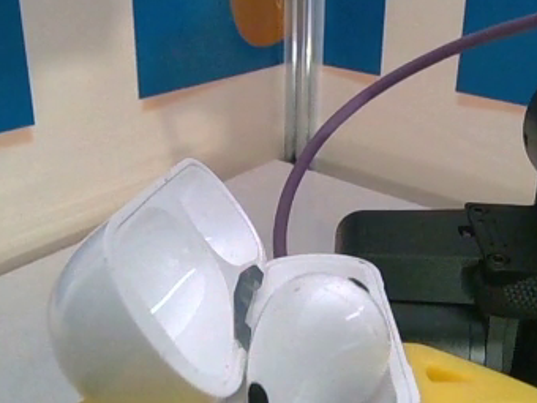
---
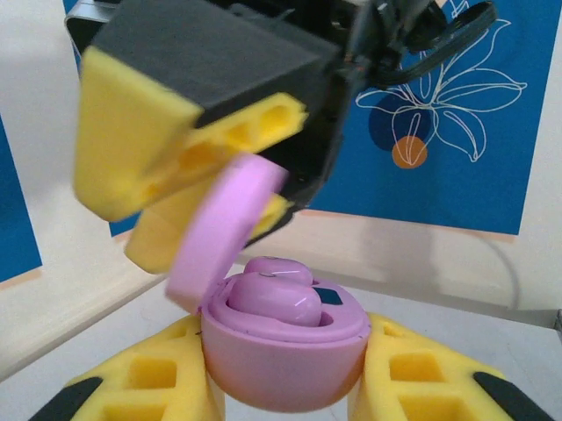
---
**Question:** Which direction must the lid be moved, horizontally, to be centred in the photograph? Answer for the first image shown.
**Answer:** right

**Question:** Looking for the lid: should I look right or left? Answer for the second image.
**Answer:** left

